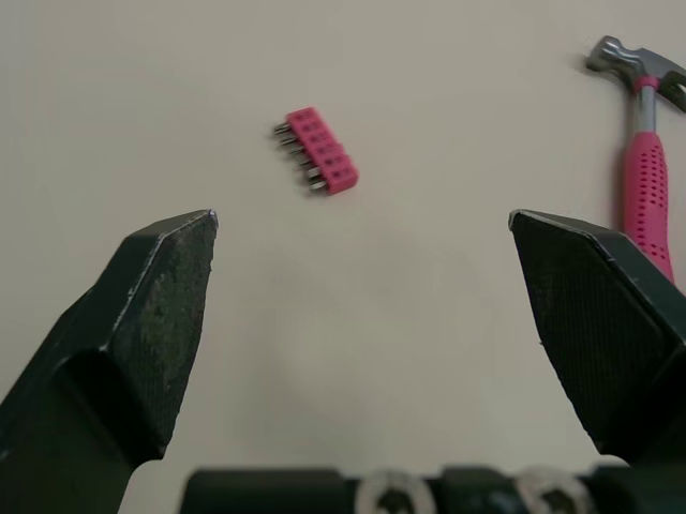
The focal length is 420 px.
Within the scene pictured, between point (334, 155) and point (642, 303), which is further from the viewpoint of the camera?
point (334, 155)

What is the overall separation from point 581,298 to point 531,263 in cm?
2.0

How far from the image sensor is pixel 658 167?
21.7cm

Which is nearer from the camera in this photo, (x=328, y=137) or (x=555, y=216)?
(x=555, y=216)

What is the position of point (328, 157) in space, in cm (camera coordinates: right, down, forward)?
(-0.7, -4.5, 19.4)

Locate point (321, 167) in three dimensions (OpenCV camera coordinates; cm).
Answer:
(-1.0, -4.0, 19.0)

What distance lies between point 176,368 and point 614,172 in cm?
24.2

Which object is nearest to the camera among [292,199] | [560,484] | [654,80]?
[560,484]

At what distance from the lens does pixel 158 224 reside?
80mm

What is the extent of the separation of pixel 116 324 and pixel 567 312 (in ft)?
0.240

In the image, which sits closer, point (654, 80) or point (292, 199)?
point (292, 199)

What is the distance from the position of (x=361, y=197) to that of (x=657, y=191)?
152mm

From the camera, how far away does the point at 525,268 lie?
92 mm

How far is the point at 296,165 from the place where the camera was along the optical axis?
196 millimetres

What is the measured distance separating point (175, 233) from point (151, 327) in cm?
1.8

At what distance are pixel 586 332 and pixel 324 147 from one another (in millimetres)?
152

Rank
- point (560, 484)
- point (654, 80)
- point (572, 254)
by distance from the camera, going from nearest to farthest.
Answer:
point (560, 484) → point (572, 254) → point (654, 80)

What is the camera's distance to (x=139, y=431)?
0.062 m

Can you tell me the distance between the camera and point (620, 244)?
2.65 inches

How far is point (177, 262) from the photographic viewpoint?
0.073 m

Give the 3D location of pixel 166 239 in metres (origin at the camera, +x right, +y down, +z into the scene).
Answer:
(-0.030, -0.003, 0.070)

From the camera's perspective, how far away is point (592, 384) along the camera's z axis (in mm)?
68

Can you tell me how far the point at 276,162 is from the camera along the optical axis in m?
0.196
